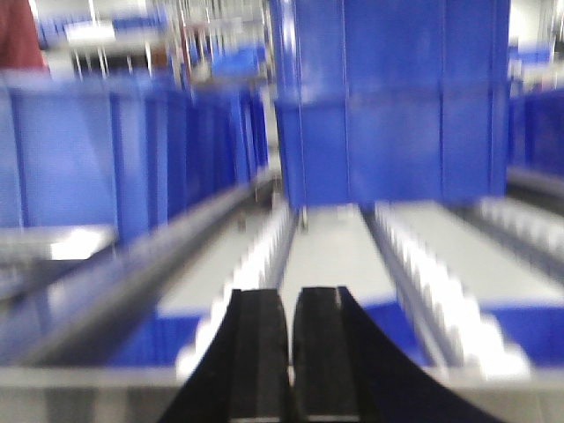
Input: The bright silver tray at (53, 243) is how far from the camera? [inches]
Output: Approximately 16.6 in.
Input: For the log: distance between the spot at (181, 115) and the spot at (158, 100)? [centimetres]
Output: They're about 10.6 cm apart.
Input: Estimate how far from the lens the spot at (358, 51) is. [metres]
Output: 0.613 m or so.
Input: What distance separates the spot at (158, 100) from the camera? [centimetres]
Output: The camera is 47.3 cm from the spot at (158, 100).
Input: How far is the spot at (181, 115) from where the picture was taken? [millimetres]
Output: Approximately 579 mm.
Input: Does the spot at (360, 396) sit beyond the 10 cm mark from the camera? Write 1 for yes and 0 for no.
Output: 0
